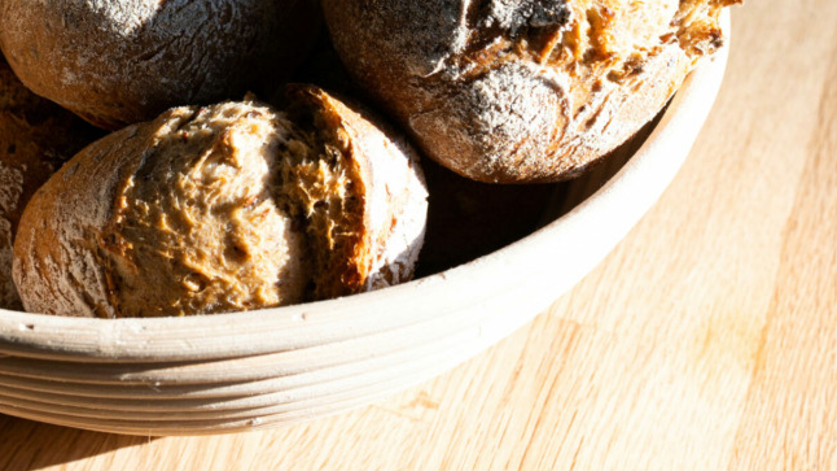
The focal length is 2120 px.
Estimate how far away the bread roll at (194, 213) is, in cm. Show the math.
Edge pixels: (13, 242), (427, 185)
Actual size ≈ 8.7 cm
Apparent size = √((427 − 13)² + (242 − 185)²) = 418 px
Depth = focal length × actual size ÷ apparent size = 2120 × 8.7 ÷ 418 = 44.1 cm
